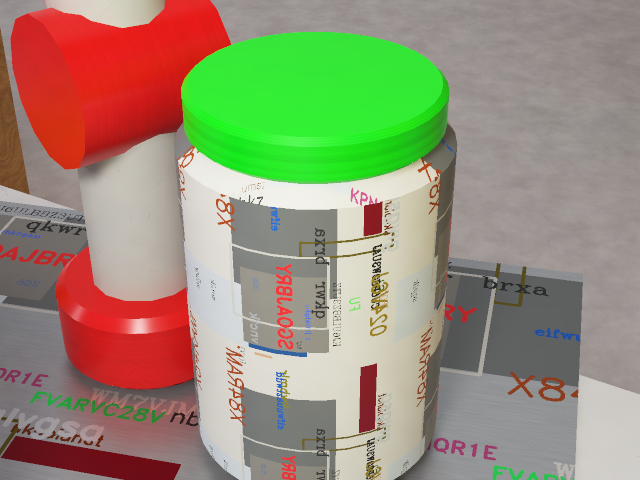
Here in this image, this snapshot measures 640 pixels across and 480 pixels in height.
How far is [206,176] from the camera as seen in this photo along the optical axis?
0.31m

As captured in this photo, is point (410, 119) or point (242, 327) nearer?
point (410, 119)

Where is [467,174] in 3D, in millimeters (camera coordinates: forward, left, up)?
(2143, -303, 134)

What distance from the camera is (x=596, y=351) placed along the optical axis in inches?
65.24

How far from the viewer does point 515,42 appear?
8.994 ft

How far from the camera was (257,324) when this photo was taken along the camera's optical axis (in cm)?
32.1

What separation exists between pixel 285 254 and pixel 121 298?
0.12 meters

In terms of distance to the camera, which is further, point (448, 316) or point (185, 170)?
point (448, 316)

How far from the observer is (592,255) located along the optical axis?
188.9 cm

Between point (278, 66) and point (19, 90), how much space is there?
10.9 cm

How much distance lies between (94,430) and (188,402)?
0.122 ft

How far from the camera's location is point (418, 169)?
12.08 inches

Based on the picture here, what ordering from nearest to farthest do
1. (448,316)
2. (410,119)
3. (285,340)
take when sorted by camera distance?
(410,119)
(285,340)
(448,316)

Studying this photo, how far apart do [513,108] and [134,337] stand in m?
2.10

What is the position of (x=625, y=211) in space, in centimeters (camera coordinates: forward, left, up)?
(201.8, -59.0, 5.5)

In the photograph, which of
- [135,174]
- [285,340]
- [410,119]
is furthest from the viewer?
[135,174]

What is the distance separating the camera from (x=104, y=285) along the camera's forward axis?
0.41 m

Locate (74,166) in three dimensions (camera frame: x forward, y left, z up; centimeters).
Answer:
(36.2, 8.5, 2.5)

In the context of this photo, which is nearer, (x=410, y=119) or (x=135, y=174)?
(x=410, y=119)

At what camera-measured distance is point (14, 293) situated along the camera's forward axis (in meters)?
0.47

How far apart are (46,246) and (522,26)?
2.50 metres

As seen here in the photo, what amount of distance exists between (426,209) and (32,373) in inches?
7.69

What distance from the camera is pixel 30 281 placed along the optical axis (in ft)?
1.56
